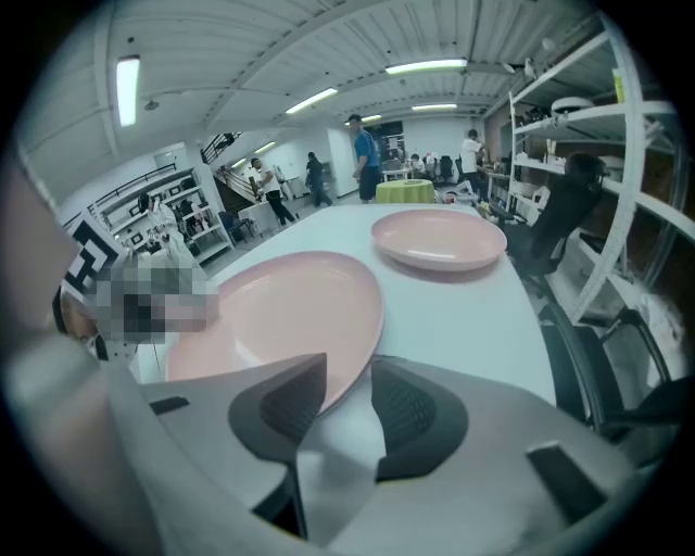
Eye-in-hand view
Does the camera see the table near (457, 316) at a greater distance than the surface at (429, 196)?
No
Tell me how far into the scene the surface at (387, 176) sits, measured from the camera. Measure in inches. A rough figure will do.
Roughly 151 in.
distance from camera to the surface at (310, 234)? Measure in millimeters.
Close to 471 mm.
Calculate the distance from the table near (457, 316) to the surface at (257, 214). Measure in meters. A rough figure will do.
My estimate is 3.80 m.
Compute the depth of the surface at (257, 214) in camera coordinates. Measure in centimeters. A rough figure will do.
Somewhere near 311 cm.
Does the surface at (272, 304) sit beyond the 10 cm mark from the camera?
Yes
